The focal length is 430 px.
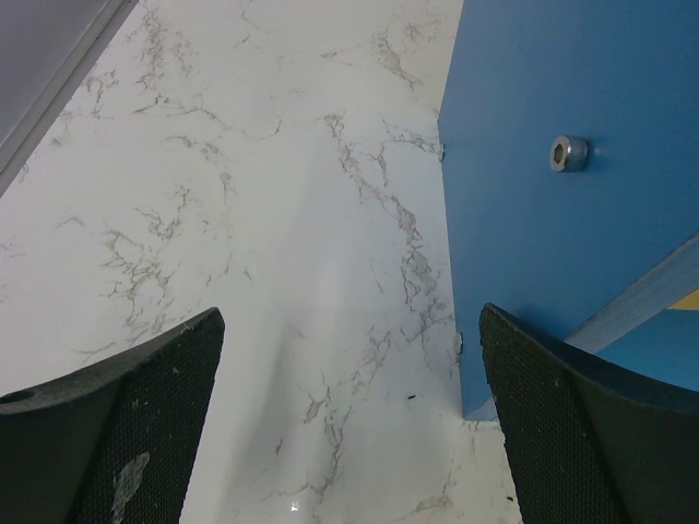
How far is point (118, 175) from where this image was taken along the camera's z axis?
27.2 cm

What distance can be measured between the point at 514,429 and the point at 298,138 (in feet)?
0.751

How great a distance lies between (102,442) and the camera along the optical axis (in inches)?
3.15

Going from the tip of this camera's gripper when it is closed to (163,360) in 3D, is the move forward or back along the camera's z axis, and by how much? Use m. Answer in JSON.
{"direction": "back", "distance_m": 0.045}

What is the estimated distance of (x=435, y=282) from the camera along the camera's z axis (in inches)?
9.29

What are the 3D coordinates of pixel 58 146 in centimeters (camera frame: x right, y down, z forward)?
(-19.8, -7.8, 28.2)

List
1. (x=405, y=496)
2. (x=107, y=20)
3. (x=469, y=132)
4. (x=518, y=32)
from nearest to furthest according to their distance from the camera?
(x=518, y=32), (x=405, y=496), (x=469, y=132), (x=107, y=20)

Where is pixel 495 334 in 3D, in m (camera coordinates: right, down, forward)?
(0.045, 0.023, 0.136)

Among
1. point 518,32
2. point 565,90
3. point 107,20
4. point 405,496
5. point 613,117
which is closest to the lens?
point 613,117

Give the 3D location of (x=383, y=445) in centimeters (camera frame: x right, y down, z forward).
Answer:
(1.3, 8.3, 19.5)

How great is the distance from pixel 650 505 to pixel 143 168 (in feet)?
0.964

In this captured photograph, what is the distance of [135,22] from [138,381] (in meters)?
0.362

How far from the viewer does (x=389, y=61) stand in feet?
1.071

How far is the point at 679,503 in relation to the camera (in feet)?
0.204

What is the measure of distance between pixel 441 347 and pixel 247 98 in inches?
8.65

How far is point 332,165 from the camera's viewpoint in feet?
0.908

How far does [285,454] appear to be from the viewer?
7.59 inches

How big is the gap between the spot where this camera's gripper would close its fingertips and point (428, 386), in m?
0.081

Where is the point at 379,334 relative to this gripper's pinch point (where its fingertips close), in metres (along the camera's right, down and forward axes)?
(0.014, 0.018, 0.072)

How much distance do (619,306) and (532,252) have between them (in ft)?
0.130

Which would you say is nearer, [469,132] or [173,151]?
[469,132]

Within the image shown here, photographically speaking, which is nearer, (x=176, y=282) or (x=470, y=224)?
(x=470, y=224)

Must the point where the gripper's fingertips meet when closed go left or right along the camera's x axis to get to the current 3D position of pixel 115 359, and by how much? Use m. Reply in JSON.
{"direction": "left", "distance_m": 0.055}

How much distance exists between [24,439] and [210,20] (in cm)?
37.2

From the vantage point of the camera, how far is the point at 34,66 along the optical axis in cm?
32.6

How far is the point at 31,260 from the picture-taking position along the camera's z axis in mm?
243

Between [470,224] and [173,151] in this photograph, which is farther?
[173,151]
